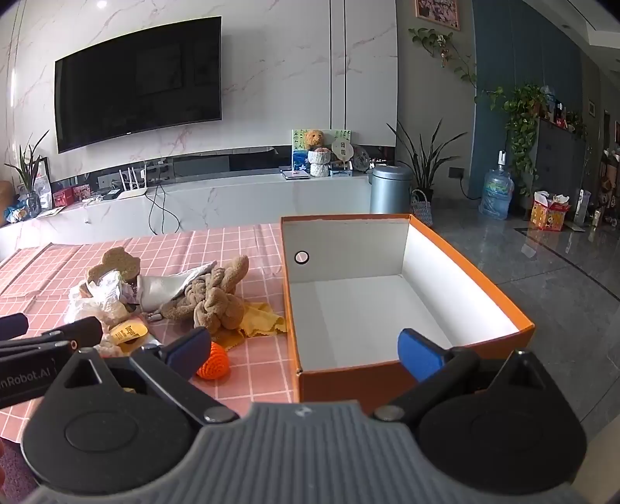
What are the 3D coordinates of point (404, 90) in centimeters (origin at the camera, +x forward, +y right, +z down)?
(168.1, 68.0, -118.5)

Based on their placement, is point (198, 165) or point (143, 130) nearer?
point (143, 130)

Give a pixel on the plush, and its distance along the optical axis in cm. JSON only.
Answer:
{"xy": [217, 302], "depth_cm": 31.6}

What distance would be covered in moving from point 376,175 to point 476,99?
1.261m

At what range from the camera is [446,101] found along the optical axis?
1.744 meters

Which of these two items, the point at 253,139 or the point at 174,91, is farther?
the point at 253,139

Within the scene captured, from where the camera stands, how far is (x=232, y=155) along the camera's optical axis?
169.1 cm

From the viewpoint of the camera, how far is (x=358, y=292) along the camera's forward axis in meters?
0.439

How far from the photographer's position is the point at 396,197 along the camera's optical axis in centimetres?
152.0

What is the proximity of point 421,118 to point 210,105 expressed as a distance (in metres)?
1.419

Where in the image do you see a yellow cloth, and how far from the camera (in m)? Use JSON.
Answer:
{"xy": [260, 322], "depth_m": 0.366}

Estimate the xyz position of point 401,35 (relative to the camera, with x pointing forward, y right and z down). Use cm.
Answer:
(147.9, 65.6, -156.4)

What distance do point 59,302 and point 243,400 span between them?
1.383 feet

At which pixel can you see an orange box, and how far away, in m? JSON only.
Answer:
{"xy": [407, 302], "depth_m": 0.412}

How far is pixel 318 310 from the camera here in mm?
403

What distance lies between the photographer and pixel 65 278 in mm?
465

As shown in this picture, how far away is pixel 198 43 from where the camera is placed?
48.18 inches

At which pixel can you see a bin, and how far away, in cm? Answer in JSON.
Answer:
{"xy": [390, 188], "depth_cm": 150.6}

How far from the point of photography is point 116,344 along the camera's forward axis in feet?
0.843

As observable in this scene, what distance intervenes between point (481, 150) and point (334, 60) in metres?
1.389

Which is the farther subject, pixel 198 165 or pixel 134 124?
pixel 198 165
